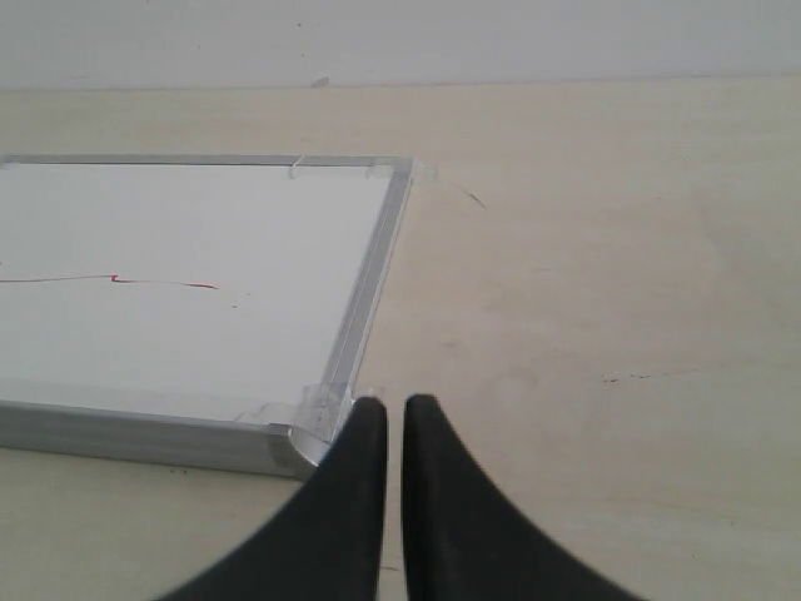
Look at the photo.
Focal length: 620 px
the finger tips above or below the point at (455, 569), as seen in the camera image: Above.
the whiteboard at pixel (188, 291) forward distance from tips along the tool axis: 29.4 centimetres.
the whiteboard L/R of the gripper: Left.
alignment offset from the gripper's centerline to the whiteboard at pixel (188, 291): Left: 14.1 centimetres, down: 8.6 centimetres.
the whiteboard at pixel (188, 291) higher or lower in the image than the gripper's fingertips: Higher.
